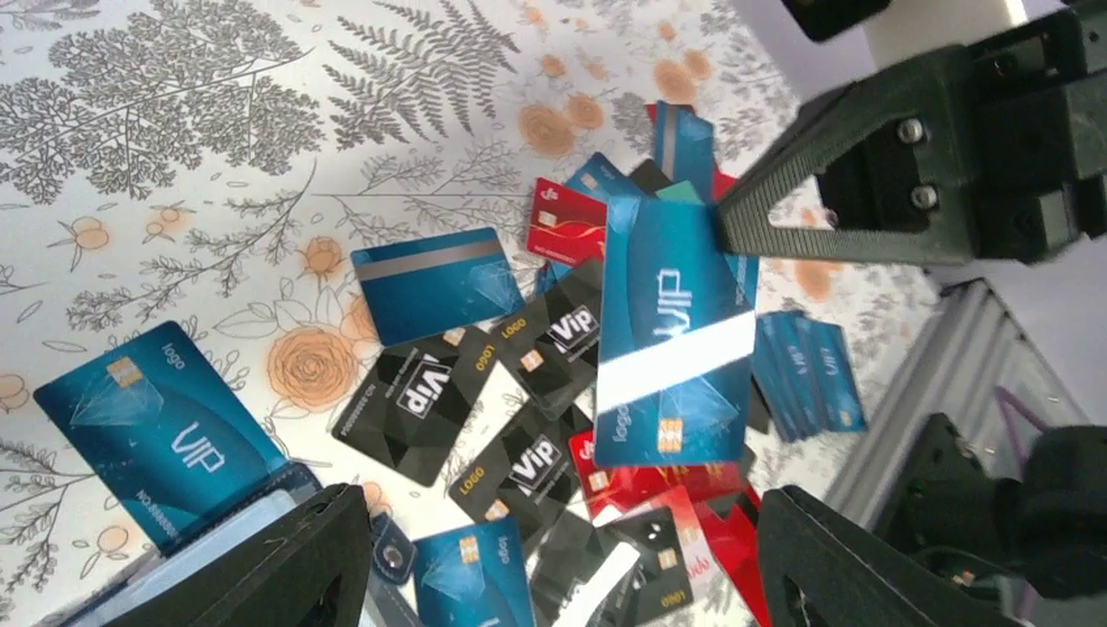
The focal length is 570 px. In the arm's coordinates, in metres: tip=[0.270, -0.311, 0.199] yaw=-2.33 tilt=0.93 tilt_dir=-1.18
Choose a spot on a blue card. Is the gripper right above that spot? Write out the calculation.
Blue card: pixel (165, 425)
Going straight down, the gripper lands at: (363, 533)
Gap right in the image: about -0.084 m
Gap up in the image: about 0.040 m
Image right, in the arm's axes = (cos(yaw), sin(yaw)) = (cos(-2.33), sin(-2.33)) = (-0.688, -0.725)
Image up, in the arm's axes = (-sin(yaw), cos(yaw)) = (0.725, -0.688)
Move = gap right * image right + gap up * image up = -0.084 * (-0.688, -0.725) + 0.040 * (0.725, -0.688) = (0.087, 0.033) m
Goal = tip + move = (0.270, -0.311) + (0.087, 0.033) = (0.357, -0.278) m
Length of the move = sqrt(0.087^2 + 0.033^2) = 0.093 m
Lined up (within 0.02 m)? 0.093 >= 0.02, so no
